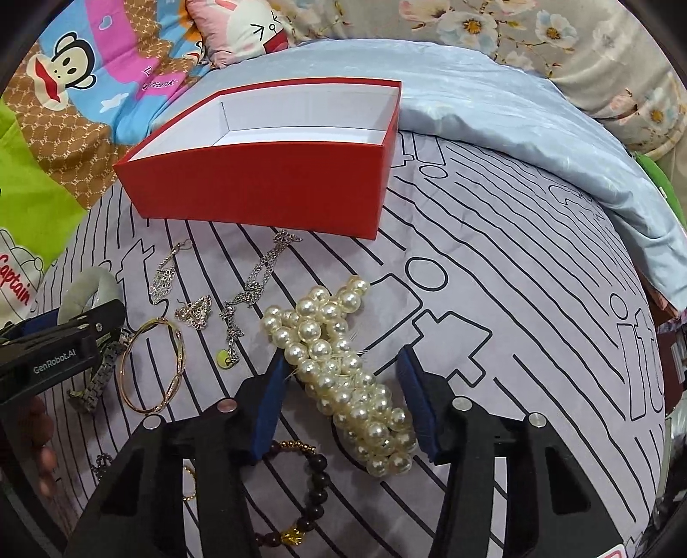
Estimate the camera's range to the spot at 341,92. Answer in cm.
The camera is 23.2 cm from the spot at 341,92.
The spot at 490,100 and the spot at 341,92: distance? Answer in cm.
26.3 cm
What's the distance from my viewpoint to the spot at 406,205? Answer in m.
I'd say 0.185 m.
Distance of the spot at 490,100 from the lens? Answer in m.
It's 0.299 m away.
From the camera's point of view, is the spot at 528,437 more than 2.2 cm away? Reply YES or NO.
YES
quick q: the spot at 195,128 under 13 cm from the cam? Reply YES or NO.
NO
